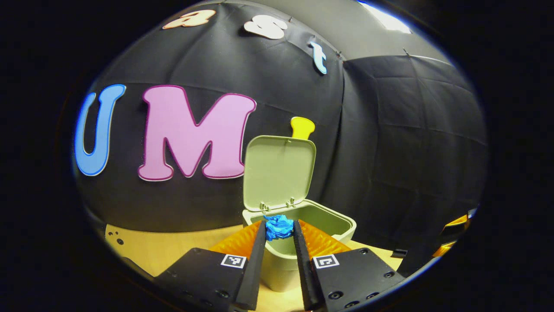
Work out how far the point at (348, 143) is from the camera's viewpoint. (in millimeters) 797 mm.
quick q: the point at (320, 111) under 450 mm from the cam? Nope.
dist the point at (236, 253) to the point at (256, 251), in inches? The distance is about 0.5 in.
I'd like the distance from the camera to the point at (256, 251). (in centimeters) The depth is 7.5 cm.
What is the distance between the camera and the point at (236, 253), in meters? Around 0.069 m.
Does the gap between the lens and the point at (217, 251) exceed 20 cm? Nope.
